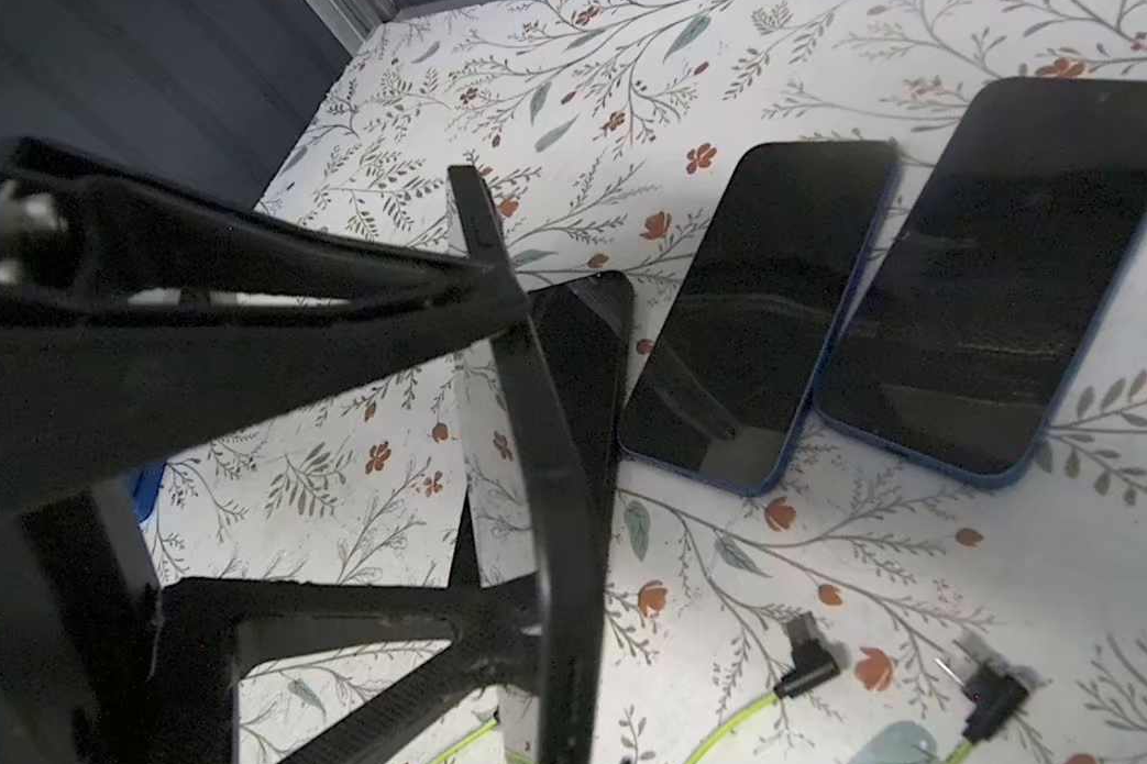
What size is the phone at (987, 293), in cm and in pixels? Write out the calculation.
Physical span ≈ 14.8 cm
Edges: (907, 455), (1094, 80)
Span in pixels = sqrt((1094 - 907)^2 + (455 - 80)^2) = 419 px
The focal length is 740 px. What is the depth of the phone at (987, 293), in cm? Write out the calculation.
Distance = focal length * physical span / span in pixels = 740 * 14.8 / 419 = 26.1 cm
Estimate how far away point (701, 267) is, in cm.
31.8
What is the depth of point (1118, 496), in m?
0.21
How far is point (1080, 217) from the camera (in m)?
0.24
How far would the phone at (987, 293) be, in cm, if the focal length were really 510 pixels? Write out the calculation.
Distance = focal length * physical span / span in pixels = 510 * 14.8 / 419 = 18.0 cm
